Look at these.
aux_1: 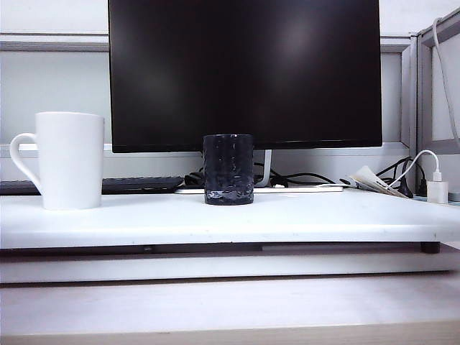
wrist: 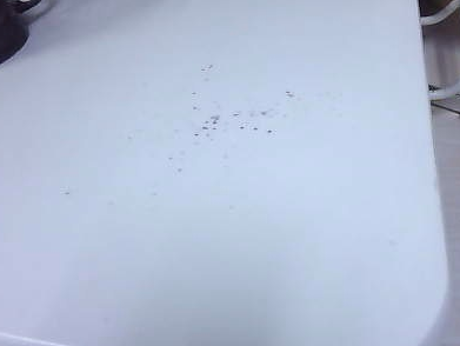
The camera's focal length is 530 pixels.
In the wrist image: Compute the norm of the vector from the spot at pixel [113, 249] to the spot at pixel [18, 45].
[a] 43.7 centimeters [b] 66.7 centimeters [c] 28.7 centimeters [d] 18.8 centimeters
[d]
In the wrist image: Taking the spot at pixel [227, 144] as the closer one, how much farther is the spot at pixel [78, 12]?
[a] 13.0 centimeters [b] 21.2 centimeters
[a]
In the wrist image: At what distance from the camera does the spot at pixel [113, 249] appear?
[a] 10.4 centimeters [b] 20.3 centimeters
[b]
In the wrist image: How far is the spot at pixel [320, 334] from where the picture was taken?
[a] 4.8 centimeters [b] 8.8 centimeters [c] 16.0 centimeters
[c]
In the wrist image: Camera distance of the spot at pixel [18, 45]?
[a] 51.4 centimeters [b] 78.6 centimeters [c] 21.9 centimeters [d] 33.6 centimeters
[d]
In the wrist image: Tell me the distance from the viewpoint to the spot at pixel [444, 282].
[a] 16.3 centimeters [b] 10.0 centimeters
[a]
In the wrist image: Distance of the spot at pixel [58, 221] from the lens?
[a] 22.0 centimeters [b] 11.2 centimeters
[a]
